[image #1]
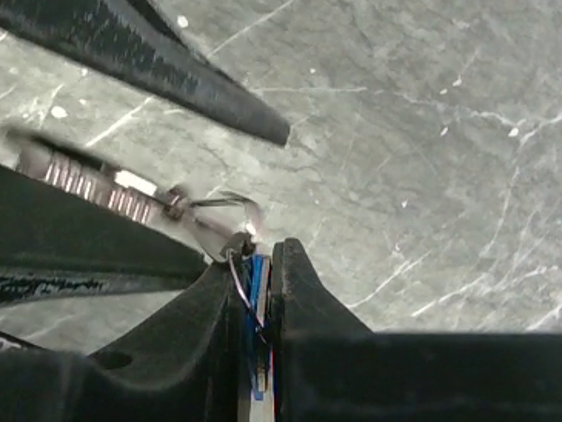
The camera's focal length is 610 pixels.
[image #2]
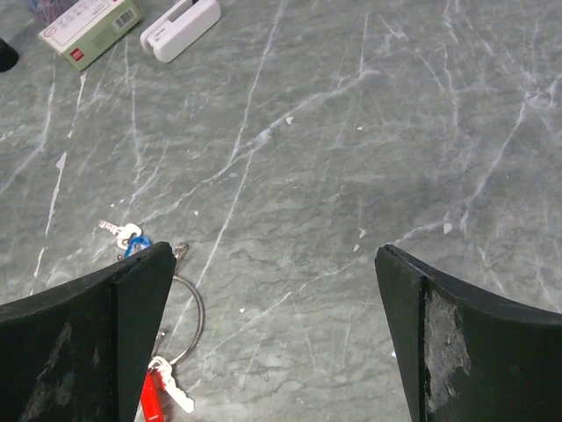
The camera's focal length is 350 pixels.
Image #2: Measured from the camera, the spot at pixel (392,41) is 40.4 cm away.
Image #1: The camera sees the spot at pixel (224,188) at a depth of 41.6 cm.
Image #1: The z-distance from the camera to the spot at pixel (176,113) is 39.0 cm.
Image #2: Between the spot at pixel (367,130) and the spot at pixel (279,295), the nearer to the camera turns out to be the spot at pixel (279,295).
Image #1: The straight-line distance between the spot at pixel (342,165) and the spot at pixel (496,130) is 15.0 cm.
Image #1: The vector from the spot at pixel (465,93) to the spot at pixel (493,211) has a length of 11.0 cm.
